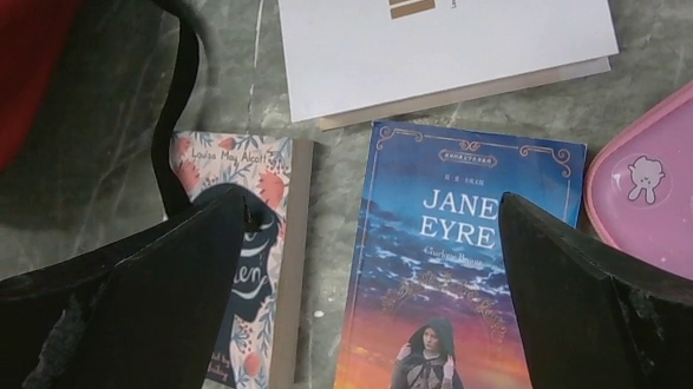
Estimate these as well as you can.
Compared with the jaws, is the pink plastic lidded box at pixel column 685, row 196 on the left or the right?
Right
Robot self-check: advance 23 cm in gripper direction; still short of the floral-covered paperback at pixel column 236, row 165?
No
From the fingertips, how far forward (along the gripper axis) is the blue paperback titled Jane Eyre at pixel column 472, row 218?
Approximately 7.9 cm
Estimate how far the blue paperback titled Jane Eyre at pixel column 472, row 218 sits to the left or right of the gripper tips.
6.1 cm to the right
